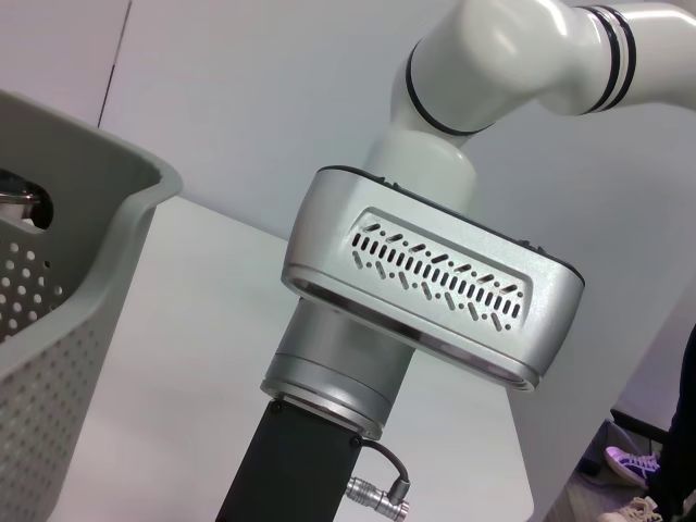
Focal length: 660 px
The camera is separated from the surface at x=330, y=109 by 31 in.
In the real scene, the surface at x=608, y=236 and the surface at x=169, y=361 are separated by 22 in, point to point.
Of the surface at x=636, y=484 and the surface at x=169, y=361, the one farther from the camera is the surface at x=636, y=484.
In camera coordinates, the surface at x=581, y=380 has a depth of 36 in.
